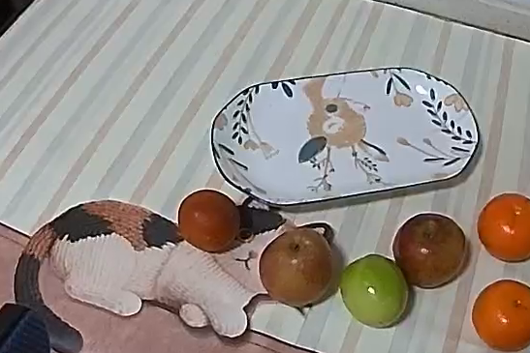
Which side edge, left or right, would the orange at (508,308) leave the frame through if it took the longest horizontal path out?
A: right
B: left
Answer: B
Which way would a fan aimed from the orange at (508,308) at the green apple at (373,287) push the air, left or right as seen by the camera?
A: right
B: left
Answer: B
Which of the green apple or the oval floral plate at (320,138) would a compact lightbox more easily hold for photographing?
A: the oval floral plate
B: the green apple
Answer: B
Would the green apple be cut away before the middle if you cropped the photo bit by bit from its right side?
A: yes
B: no
Answer: A
